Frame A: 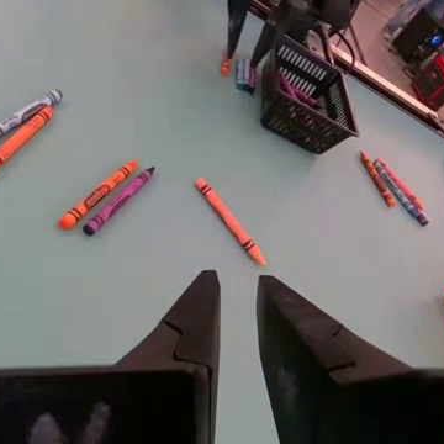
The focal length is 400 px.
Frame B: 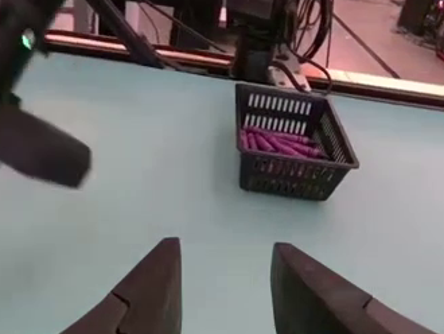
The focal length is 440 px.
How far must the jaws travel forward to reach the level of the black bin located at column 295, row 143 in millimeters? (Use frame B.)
384
